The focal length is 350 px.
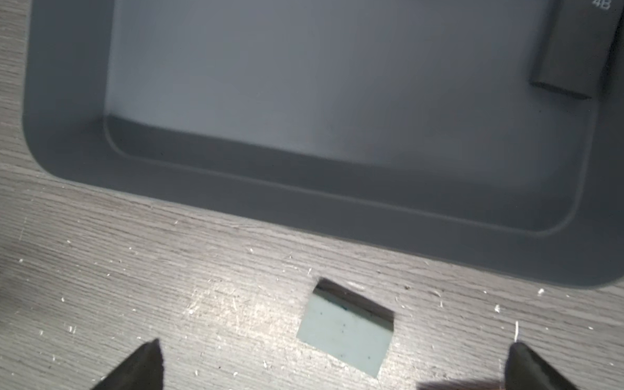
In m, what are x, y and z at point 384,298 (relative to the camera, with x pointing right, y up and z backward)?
(0.038, -0.049, -0.185)

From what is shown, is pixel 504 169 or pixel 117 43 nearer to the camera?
pixel 504 169

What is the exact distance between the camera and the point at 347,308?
0.183 meters

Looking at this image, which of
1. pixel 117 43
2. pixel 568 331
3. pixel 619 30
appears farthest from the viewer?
pixel 117 43

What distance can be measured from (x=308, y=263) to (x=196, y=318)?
74 mm

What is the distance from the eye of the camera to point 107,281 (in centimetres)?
22.9

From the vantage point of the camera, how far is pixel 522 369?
0.083m

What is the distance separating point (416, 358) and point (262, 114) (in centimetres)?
14.2

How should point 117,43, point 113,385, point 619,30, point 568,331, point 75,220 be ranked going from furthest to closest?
1. point 75,220
2. point 117,43
3. point 568,331
4. point 619,30
5. point 113,385

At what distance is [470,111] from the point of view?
0.517ft

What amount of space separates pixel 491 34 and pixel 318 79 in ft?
0.278

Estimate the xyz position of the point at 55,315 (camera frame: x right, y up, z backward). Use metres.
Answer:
(-0.158, -0.068, -0.242)

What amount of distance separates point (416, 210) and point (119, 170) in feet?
0.507

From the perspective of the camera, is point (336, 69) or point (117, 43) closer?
point (336, 69)

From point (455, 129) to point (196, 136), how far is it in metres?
0.137

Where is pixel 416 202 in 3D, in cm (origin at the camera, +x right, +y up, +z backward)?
(5.2, -0.3, -17.2)

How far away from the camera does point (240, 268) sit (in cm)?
20.4

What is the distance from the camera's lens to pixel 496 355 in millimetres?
174

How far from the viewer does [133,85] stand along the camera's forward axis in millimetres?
206

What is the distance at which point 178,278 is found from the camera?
0.216 metres

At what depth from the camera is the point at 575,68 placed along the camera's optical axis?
13.5 centimetres

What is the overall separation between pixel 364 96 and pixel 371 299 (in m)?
0.097

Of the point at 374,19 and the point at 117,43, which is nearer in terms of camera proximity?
the point at 374,19
